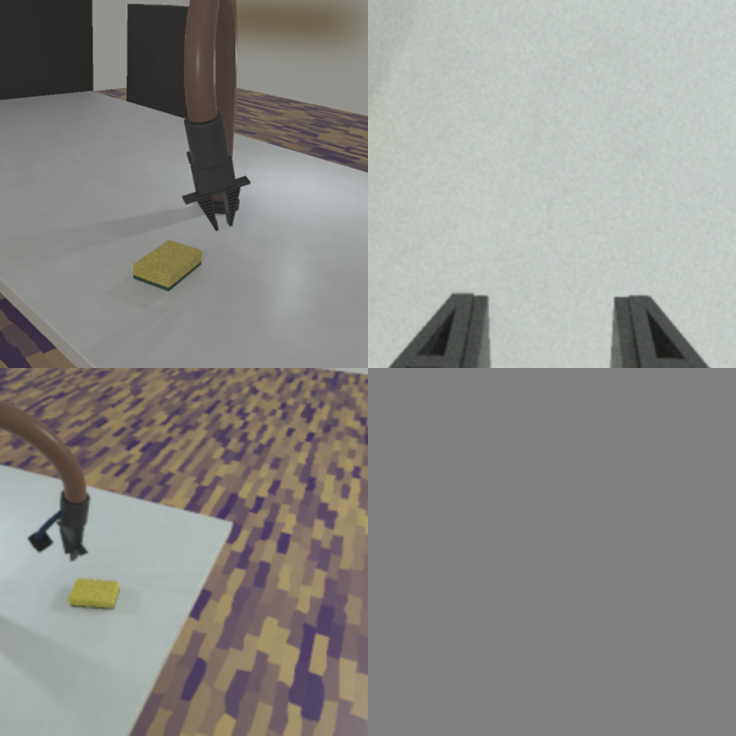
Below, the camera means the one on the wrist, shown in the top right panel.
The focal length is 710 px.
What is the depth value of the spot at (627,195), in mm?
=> Roughly 195 mm.
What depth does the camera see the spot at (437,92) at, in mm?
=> The spot at (437,92) sits about 172 mm away.
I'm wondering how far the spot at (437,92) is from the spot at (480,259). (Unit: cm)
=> They're about 4.6 cm apart.
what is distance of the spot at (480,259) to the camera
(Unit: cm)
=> 18.8 cm or so.
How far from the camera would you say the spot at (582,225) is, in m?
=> 0.193 m or so.
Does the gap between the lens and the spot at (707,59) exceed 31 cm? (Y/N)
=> N
